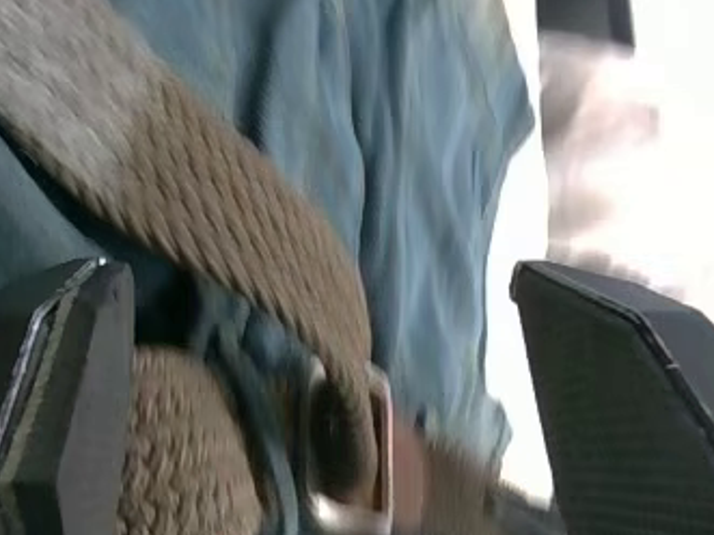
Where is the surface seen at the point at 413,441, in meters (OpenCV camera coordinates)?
(0.011, 0.036, 0.176)

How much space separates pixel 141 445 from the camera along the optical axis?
0.098 metres

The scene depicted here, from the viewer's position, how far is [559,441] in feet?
0.304

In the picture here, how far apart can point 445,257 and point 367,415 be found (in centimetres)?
15.0

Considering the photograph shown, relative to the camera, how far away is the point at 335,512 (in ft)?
0.487

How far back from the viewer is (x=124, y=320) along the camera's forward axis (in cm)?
8.0

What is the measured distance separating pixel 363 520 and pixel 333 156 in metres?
0.091

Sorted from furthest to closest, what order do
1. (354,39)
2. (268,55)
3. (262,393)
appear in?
1. (354,39)
2. (268,55)
3. (262,393)

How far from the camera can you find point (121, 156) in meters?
0.107

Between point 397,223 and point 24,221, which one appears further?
point 397,223

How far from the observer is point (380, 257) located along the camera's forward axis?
240mm

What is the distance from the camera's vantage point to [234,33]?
0.561 feet

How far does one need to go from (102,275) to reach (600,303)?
0.153ft

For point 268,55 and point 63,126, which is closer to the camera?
point 63,126

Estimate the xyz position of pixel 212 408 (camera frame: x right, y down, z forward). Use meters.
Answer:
(-0.020, 0.020, 0.117)

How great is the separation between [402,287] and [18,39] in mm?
173

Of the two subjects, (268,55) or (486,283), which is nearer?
(268,55)

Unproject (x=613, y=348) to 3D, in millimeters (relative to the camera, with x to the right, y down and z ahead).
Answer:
(23, 7, 79)

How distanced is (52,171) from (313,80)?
0.110 meters

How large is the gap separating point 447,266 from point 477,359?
5.1 centimetres

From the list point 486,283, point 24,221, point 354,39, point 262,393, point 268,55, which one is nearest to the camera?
point 24,221

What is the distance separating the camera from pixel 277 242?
13.1 centimetres

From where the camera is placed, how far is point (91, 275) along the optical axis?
75mm
